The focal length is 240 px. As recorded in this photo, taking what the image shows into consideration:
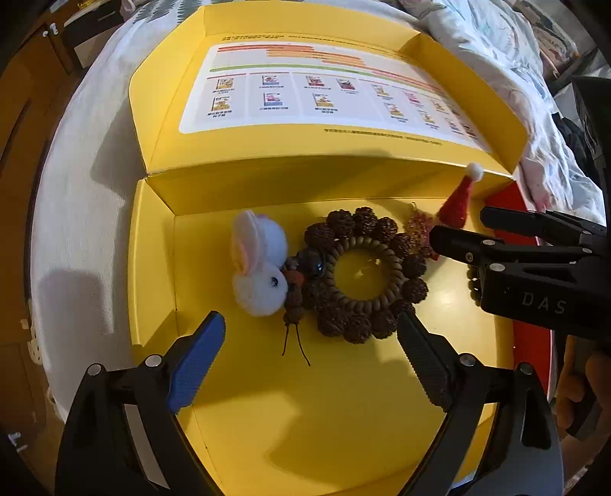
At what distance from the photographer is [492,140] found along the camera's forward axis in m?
0.183

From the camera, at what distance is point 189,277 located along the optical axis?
147 mm

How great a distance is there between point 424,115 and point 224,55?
202 millimetres

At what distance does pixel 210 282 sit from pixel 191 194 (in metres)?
0.060

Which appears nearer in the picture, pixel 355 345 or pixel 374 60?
pixel 355 345

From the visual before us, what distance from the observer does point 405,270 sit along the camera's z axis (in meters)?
0.156

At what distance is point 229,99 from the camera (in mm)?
137

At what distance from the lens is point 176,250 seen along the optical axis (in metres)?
0.151

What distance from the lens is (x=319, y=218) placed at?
17.4cm

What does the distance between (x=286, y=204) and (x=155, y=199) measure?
0.309 ft

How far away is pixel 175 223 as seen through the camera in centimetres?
15.6

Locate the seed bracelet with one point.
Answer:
[363,275]

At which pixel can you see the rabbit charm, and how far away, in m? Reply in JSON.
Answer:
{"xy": [260, 267], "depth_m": 0.111}

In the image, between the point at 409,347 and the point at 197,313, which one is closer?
the point at 409,347

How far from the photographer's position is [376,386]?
5.70 inches

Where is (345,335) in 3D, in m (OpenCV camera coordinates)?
(0.024, 0.054, 0.140)

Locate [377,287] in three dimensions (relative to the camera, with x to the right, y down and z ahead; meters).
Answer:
(0.052, 0.028, 0.166)

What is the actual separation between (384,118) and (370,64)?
0.385ft

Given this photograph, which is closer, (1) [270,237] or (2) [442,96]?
(1) [270,237]
